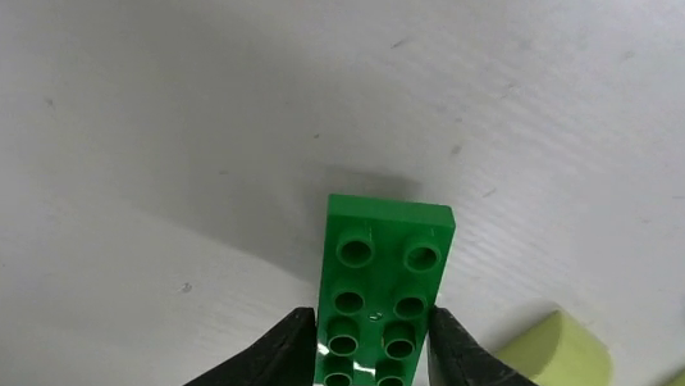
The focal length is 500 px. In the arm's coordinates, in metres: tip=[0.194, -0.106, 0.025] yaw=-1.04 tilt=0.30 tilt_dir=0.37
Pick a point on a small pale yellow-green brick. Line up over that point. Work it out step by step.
Small pale yellow-green brick: pixel (557, 353)
Going straight down, the gripper lands at: (369, 318)
Gap right in the picture ~ 0.061 m
Gap up in the picture ~ -0.019 m
Picture right, in the arm's axes = (cos(yaw), sin(yaw)) = (cos(-1.04), sin(-1.04)) = (0.506, -0.862)
Picture up, in the arm's axes = (-sin(yaw), cos(yaw)) = (0.862, 0.506)
Move = gap right * picture right + gap up * picture up = 0.061 * (0.506, -0.862) + (-0.019) * (0.862, 0.506) = (0.014, -0.062) m
New position = tip + move = (0.194, -0.106) + (0.014, -0.062) = (0.208, -0.168) m
Distance to move = sqrt(0.014**2 + (-0.062)**2) = 0.064 m
Lined up before the move (within 0.02 m)? 0.064 >= 0.02, so no
